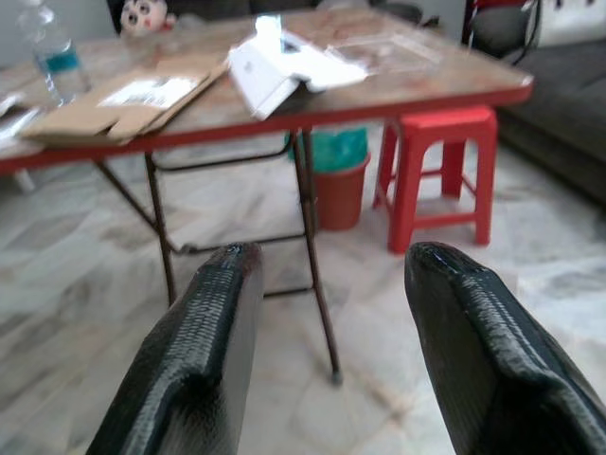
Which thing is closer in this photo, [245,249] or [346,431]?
[245,249]

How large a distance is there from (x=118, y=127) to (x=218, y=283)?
39.2cm

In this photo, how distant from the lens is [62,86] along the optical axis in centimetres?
51.1

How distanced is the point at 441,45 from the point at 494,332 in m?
0.619

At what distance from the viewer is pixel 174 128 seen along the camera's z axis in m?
0.402

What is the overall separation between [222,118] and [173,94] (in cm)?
10.6

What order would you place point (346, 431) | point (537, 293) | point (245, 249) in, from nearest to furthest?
point (245, 249) → point (346, 431) → point (537, 293)

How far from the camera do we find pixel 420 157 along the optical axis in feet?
3.475

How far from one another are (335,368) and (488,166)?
696 mm

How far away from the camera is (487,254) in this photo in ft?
3.933

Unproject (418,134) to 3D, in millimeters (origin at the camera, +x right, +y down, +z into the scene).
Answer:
(305, -252, 1023)

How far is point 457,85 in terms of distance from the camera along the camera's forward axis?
0.426m

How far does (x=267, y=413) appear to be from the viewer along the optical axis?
2.897 feet

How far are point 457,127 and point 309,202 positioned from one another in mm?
471

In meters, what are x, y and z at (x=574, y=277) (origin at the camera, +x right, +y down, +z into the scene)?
(0.769, 0.138, 1.088)

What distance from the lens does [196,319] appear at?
6.2 cm

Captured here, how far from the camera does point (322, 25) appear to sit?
2.657ft

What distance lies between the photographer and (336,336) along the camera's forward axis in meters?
1.026

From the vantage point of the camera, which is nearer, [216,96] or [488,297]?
[488,297]

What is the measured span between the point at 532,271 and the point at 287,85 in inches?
41.20

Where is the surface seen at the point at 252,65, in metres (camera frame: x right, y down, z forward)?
(-0.063, -0.196, 0.463)

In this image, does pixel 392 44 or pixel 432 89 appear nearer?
pixel 432 89

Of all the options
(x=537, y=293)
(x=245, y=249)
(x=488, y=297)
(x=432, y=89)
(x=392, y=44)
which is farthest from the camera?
(x=537, y=293)
